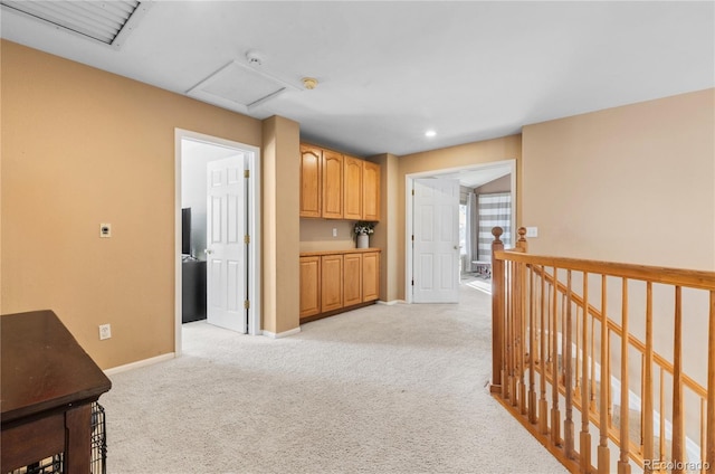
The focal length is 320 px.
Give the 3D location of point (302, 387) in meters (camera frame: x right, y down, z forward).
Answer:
(-0.41, 1.10, 2.38)

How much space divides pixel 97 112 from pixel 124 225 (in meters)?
0.89

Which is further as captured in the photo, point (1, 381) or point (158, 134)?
point (158, 134)

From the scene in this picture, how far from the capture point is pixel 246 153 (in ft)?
12.0

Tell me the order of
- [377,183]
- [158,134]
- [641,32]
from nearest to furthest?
[641,32] < [158,134] < [377,183]

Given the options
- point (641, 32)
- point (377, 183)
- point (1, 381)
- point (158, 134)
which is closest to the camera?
point (1, 381)

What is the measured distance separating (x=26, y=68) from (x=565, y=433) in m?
3.95

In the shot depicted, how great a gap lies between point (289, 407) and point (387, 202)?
3.62 meters

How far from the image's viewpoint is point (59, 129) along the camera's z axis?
235 cm

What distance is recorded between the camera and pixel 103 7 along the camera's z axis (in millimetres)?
1818

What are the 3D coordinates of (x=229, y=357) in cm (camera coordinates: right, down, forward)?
(-117, 110, 296)

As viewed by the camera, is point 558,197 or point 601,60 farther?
point 558,197

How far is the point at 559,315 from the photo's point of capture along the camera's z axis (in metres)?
3.41

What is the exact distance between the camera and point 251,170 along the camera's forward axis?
3.60 meters

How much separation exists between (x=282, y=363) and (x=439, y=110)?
289 centimetres

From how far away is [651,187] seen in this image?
10.1 feet

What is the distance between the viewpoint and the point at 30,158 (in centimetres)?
222

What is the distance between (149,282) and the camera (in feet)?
9.17

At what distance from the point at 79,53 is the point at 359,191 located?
3288 mm

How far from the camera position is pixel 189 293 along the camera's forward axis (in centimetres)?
421

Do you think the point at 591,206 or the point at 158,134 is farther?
the point at 591,206

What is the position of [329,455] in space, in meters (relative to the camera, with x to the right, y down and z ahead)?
(-0.15, 1.12, 1.65)

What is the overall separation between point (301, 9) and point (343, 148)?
3131 mm
